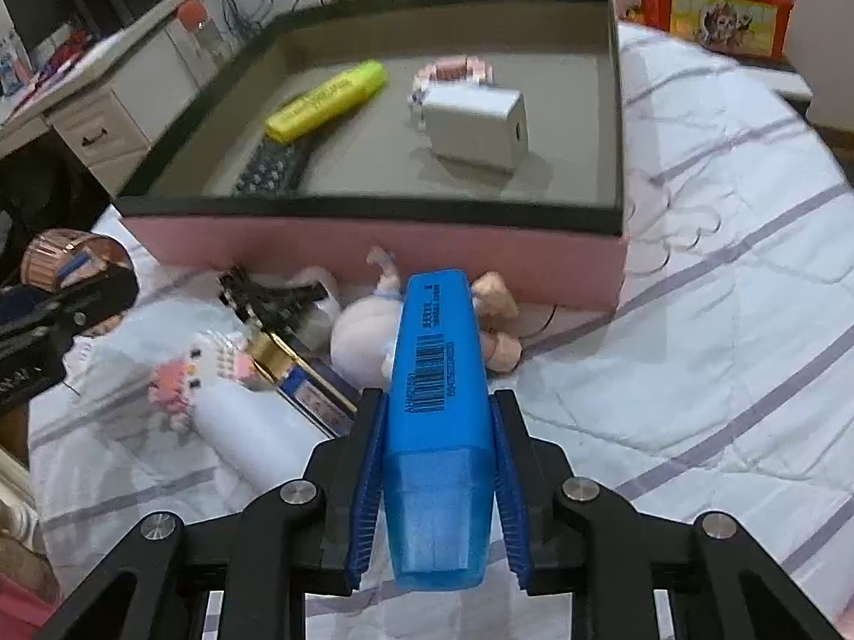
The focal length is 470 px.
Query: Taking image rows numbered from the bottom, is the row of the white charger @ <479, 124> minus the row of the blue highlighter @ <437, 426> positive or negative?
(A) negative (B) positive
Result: B
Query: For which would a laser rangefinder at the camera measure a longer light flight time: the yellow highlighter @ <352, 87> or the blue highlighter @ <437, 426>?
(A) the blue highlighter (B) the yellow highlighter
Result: B
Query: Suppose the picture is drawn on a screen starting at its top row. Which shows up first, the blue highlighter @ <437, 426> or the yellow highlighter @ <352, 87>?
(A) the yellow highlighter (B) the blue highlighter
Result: A
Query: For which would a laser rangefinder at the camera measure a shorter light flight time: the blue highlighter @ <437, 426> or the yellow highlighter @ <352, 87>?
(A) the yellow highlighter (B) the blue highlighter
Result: B
